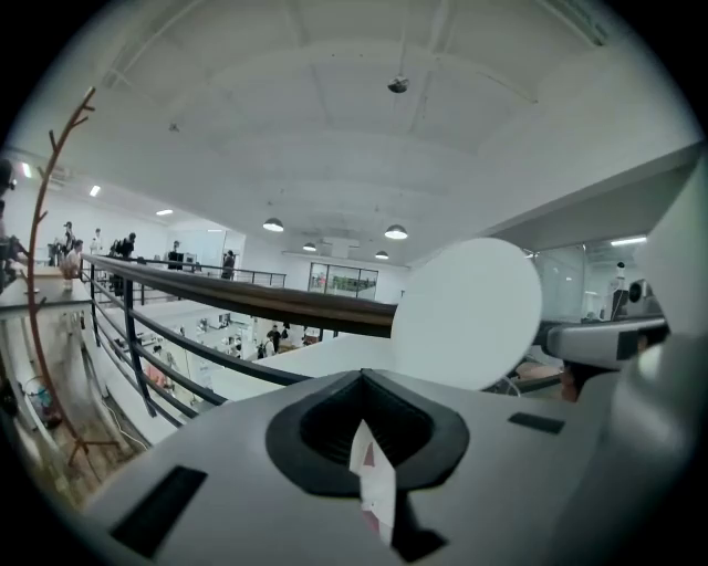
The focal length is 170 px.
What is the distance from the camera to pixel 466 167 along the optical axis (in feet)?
8.057

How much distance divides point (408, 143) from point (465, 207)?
1585 mm

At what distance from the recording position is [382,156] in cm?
268.7

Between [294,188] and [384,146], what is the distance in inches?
96.44

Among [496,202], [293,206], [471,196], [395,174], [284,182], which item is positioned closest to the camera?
[496,202]

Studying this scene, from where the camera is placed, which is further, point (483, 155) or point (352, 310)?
point (483, 155)

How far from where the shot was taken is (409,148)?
2.419 m

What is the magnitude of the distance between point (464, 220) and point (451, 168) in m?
1.057

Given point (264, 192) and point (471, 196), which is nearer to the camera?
point (471, 196)

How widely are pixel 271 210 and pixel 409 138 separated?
4128 millimetres

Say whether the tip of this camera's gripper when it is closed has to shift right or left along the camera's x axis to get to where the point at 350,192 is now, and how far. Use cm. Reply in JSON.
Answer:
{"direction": "left", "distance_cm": 17.3}

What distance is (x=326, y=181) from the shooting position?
3522 millimetres

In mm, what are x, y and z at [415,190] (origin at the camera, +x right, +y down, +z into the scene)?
(1332, -2182, 3387)

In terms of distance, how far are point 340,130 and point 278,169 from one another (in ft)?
5.737

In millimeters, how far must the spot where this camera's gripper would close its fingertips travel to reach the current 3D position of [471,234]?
3362

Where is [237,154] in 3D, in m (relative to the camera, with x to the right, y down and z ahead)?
(-2.523, -2.800, 2.526)

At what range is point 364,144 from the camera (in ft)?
8.138

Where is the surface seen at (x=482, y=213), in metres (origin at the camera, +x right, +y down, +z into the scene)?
(2.056, -1.186, 2.225)

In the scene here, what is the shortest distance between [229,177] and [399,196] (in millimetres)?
4028

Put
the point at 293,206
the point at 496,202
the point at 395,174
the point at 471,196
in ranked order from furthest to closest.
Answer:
the point at 293,206, the point at 395,174, the point at 471,196, the point at 496,202

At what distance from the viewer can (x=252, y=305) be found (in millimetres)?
359

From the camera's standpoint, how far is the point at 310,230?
5.679 metres

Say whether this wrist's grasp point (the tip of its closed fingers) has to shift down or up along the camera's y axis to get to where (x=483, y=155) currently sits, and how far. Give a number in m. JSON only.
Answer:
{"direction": "up", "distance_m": 2.210}

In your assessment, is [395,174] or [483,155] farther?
[395,174]

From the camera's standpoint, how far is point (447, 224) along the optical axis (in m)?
3.450

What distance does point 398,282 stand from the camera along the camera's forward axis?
644.0 cm

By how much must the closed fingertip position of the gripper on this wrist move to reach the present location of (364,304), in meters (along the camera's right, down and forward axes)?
(0.009, -0.014, 0.248)
